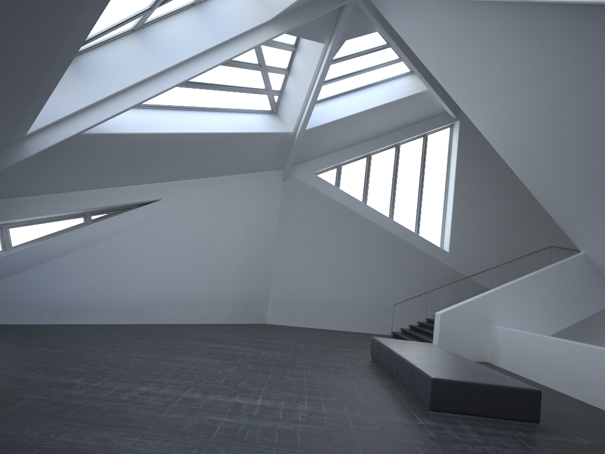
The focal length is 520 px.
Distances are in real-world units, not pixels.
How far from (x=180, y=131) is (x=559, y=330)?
1306 cm

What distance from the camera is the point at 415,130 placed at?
22.4 metres

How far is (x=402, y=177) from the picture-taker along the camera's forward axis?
74.7 feet

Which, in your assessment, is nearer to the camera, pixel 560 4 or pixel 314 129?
pixel 560 4

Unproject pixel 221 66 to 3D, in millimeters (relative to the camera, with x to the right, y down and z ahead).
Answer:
(-2345, -4631, 15126)

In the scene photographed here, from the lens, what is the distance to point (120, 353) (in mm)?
9488

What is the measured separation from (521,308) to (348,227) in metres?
7.54

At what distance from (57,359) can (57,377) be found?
1.35 m

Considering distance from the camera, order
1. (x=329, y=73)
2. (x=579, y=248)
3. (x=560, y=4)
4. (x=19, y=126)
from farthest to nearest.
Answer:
1. (x=329, y=73)
2. (x=579, y=248)
3. (x=19, y=126)
4. (x=560, y=4)

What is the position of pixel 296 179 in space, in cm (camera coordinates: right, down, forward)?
(-22, -189, 2079)

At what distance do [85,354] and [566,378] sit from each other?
9385 mm

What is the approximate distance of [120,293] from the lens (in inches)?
559

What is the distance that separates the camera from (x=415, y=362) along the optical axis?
8484 millimetres

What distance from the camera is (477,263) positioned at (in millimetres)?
22765

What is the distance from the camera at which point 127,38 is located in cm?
1149

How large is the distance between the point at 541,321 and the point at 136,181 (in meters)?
12.9

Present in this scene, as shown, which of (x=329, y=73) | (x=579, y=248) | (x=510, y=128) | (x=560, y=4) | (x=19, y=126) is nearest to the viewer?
(x=560, y=4)

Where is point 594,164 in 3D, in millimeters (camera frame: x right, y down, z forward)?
(6196, -1337, 11134)

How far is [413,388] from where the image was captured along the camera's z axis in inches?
315

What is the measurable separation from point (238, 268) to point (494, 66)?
10.8 metres

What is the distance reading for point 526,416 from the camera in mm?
7002

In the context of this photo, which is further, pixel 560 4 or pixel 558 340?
pixel 558 340

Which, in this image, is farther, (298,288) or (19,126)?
(298,288)
